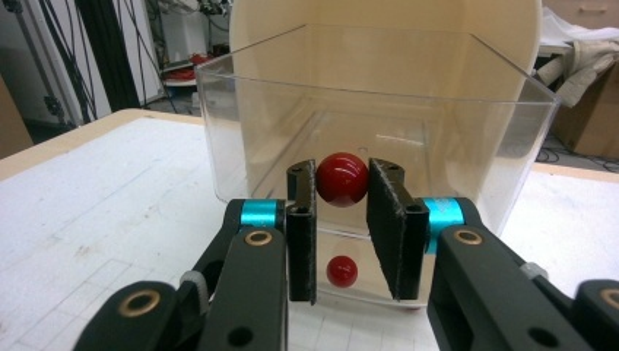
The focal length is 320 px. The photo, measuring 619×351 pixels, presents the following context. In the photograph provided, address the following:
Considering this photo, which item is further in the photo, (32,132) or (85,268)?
(32,132)

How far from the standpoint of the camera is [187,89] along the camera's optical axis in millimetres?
2807

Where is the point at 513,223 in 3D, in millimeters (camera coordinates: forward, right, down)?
(299, 194, 45)

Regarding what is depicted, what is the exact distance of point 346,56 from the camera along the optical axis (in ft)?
0.915

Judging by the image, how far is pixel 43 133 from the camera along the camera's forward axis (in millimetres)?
1829

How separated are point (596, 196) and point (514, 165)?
0.301 m

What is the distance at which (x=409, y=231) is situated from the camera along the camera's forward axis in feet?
0.257

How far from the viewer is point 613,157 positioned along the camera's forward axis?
1.630m

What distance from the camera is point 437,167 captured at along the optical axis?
0.145 meters

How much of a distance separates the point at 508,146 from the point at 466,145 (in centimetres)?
1.6

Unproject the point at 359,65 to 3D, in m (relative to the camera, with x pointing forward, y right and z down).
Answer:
(0.279, 0.045, -0.097)

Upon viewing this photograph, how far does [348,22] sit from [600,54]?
173.0 centimetres

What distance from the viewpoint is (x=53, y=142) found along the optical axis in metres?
0.461

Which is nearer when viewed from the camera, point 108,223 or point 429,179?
point 429,179

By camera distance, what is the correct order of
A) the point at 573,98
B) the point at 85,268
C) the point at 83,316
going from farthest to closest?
the point at 573,98
the point at 85,268
the point at 83,316

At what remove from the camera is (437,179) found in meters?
0.148

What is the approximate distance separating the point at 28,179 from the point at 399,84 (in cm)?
41.4

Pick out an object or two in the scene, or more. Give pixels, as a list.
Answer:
- clear drawer (256,125)
